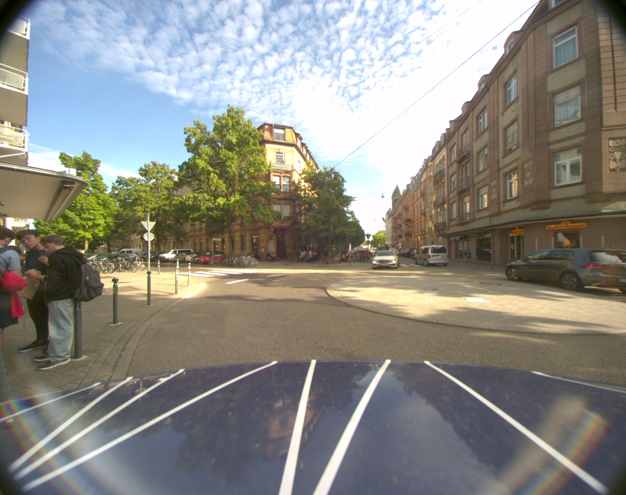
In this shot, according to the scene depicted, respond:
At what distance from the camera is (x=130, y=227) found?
3576 cm

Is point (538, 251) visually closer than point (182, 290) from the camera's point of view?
No

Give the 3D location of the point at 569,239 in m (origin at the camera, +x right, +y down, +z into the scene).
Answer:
(19.39, -0.77, 16.71)

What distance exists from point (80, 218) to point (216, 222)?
14297 mm

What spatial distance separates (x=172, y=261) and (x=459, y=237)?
122ft

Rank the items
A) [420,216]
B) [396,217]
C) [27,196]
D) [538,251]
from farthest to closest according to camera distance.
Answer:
[396,217] → [420,216] → [538,251] → [27,196]

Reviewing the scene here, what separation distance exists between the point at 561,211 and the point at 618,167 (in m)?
2.82

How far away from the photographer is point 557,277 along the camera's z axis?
7771 mm

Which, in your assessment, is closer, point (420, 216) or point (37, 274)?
point (37, 274)

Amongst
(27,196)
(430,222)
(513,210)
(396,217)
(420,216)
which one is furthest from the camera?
(396,217)

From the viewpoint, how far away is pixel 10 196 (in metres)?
7.39

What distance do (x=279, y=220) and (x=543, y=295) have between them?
24727 millimetres

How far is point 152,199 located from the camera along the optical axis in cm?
3500

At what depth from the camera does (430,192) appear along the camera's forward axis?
37571 millimetres

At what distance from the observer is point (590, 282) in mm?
6584

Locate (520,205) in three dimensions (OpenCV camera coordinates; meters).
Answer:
(14.49, -3.14, 15.43)

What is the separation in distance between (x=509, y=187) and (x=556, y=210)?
4.54 metres

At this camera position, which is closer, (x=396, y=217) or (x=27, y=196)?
(x=27, y=196)

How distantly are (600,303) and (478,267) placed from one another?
12498 millimetres

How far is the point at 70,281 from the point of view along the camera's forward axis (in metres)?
2.98

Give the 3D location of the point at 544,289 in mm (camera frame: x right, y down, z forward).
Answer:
(8776, 1514, 8385)

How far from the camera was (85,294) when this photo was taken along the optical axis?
302 centimetres

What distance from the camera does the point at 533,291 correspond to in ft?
25.3
